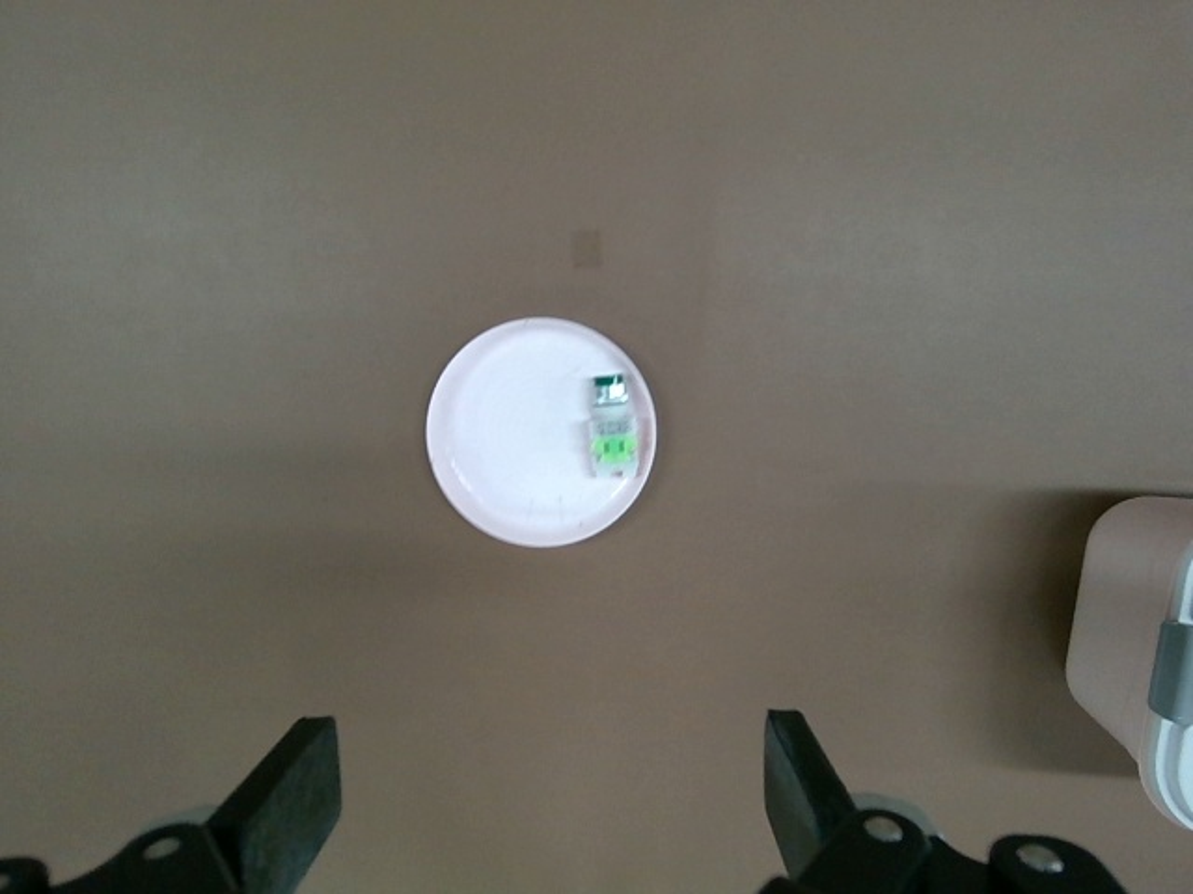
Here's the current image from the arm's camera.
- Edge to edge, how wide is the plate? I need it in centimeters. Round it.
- around 18 cm
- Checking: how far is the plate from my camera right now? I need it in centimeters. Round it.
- around 59 cm
